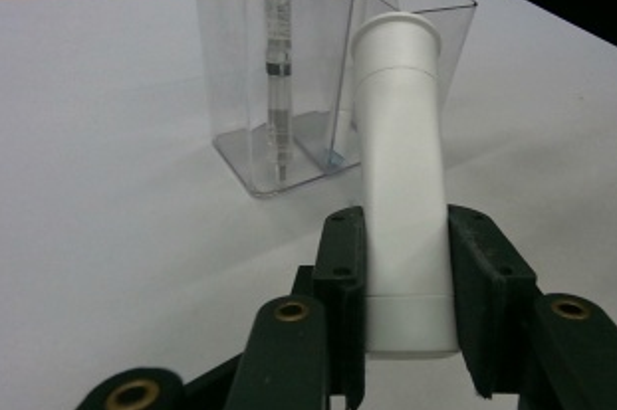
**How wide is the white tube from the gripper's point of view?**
17 millimeters

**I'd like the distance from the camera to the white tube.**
92 millimeters

